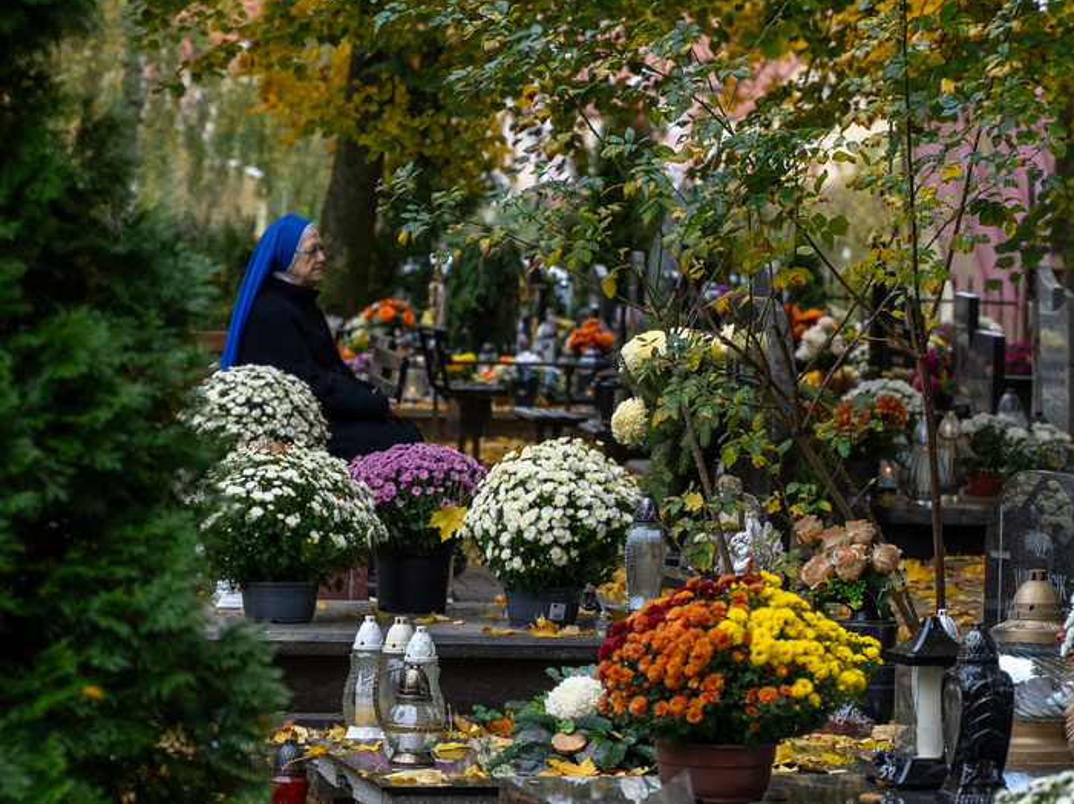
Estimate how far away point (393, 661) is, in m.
10.85
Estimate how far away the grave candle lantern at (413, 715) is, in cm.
1036.7
